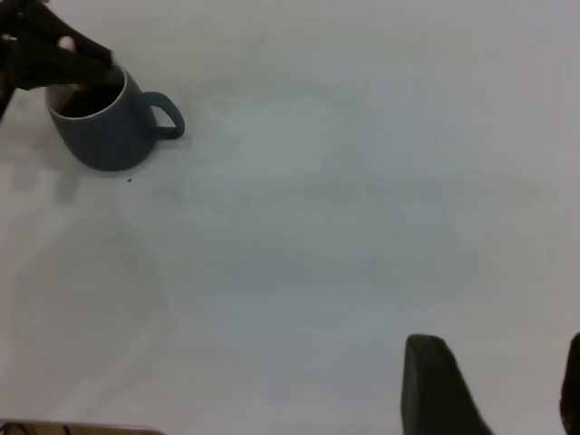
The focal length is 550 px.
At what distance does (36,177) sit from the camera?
602 millimetres

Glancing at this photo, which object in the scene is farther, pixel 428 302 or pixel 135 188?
pixel 135 188

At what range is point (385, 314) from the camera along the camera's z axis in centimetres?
49.9

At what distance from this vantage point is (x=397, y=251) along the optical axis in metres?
0.530

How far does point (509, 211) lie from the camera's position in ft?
1.785

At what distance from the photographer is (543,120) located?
1.957 feet

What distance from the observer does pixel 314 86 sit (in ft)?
2.110

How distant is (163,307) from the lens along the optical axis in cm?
51.6

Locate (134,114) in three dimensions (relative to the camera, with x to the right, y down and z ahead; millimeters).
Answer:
(-153, -110, 564)

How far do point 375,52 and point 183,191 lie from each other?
288 mm

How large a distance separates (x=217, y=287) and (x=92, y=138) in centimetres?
19.4

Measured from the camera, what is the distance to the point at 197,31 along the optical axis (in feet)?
2.302

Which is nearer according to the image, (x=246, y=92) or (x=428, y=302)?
(x=428, y=302)

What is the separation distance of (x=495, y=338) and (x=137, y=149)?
39.9 cm

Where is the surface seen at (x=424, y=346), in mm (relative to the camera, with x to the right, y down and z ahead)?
(29, 26, 117)

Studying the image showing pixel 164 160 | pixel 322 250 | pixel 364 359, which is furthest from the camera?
pixel 164 160

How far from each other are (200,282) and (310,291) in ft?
0.345

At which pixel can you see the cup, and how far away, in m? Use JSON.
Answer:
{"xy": [104, 127], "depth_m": 0.543}
